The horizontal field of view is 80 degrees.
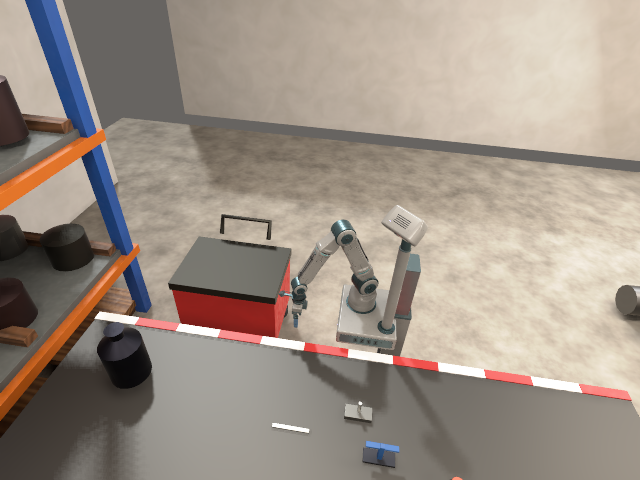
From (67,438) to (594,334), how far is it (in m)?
3.738

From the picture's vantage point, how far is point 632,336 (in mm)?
3229

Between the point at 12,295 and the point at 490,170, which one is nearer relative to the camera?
the point at 12,295

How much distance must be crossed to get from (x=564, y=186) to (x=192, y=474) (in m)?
5.712

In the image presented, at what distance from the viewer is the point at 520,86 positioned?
5730mm

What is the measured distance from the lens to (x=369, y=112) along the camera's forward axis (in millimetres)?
6281

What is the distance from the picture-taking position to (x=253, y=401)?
5.613 ft

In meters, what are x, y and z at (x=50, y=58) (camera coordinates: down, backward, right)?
(-0.941, -1.980, -1.397)

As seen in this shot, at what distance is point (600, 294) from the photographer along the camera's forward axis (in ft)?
11.871

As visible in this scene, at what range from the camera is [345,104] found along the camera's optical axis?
20.533ft

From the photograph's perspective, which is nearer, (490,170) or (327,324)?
(327,324)

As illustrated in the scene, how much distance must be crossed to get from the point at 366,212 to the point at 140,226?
2521 mm

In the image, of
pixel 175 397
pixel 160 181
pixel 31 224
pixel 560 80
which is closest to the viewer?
pixel 175 397

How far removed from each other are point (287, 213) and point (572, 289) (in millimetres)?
3002

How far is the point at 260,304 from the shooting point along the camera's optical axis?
2513 millimetres

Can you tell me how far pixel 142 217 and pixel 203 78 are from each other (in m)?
3.216

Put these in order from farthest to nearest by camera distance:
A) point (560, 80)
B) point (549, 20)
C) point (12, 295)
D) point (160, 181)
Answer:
1. point (560, 80)
2. point (549, 20)
3. point (160, 181)
4. point (12, 295)

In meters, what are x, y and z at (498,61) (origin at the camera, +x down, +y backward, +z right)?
(-2.604, -5.573, 2.604)

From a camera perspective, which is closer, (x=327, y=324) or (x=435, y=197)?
(x=327, y=324)

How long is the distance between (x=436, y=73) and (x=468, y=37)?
61.1 centimetres

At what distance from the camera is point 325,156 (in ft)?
18.639

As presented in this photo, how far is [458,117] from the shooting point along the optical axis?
6.128 m

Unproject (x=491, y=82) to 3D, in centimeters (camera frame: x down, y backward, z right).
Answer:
(-237.2, -575.3, 258.3)
